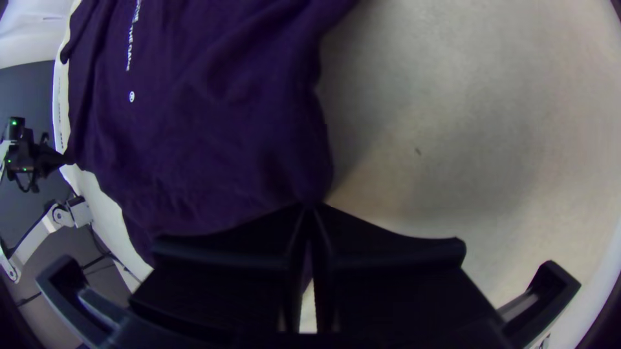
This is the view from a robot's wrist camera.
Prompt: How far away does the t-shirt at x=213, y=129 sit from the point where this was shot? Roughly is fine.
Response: 12 cm

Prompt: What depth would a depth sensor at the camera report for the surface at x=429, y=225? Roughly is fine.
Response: 10 cm

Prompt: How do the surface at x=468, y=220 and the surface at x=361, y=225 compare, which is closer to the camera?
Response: The surface at x=361, y=225

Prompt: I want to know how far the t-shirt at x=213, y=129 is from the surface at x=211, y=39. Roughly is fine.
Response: 5 cm

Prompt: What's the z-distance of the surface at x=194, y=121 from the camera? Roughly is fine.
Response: 12 cm

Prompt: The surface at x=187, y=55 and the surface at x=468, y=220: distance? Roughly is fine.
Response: 19 cm

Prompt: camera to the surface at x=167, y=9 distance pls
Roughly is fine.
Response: 11 cm

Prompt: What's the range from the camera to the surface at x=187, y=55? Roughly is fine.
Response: 11 cm

